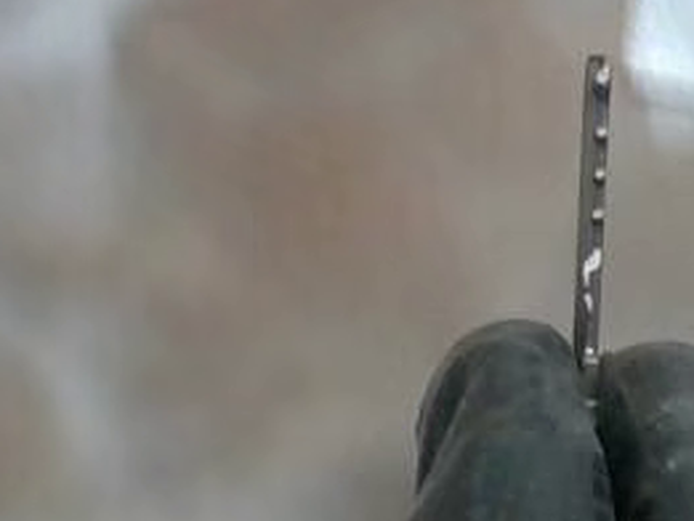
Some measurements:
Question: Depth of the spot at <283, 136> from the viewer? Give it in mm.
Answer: 136 mm

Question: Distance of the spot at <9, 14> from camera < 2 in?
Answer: No

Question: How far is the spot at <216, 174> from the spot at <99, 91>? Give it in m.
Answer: 0.016 m

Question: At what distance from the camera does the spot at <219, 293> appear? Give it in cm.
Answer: 14.0 cm

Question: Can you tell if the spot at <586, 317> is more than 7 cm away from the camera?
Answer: Yes

